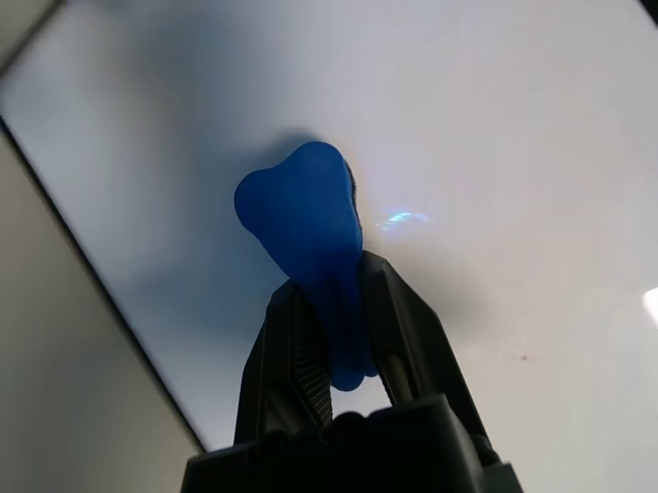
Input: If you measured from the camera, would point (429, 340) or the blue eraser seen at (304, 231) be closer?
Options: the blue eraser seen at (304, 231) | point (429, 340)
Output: point (429, 340)
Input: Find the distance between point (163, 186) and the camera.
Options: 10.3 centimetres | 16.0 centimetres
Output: 16.0 centimetres
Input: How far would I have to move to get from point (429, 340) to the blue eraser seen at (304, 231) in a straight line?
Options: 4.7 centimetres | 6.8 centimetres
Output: 4.7 centimetres
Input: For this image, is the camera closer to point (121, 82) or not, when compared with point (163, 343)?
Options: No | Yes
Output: Yes
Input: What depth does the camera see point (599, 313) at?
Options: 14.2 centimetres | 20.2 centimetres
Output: 14.2 centimetres
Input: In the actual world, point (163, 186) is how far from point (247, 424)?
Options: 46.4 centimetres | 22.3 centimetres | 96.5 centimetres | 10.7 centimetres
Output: 10.7 centimetres
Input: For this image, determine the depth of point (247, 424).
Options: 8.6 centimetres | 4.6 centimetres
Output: 8.6 centimetres
